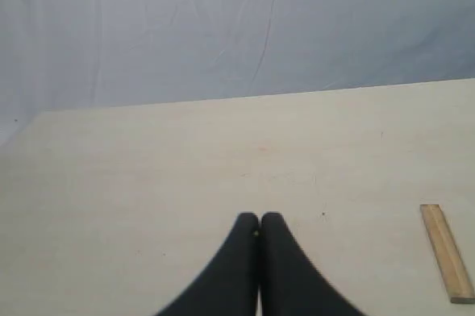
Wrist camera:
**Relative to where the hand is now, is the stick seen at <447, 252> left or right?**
right

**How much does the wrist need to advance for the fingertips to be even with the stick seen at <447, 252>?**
approx. 19.5 centimetres

